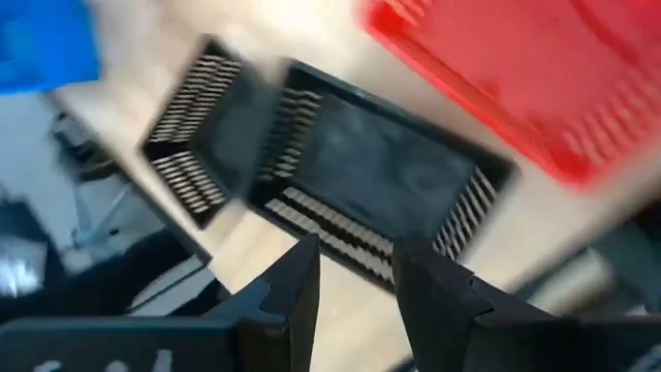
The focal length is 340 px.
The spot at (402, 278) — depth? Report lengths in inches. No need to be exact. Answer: 4 in
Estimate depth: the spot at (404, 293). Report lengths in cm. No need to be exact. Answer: 9 cm
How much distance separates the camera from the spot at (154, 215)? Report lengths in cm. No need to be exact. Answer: 43 cm
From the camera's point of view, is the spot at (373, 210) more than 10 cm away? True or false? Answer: true
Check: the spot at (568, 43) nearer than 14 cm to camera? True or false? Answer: false
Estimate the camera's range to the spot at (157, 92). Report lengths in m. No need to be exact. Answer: 0.38 m
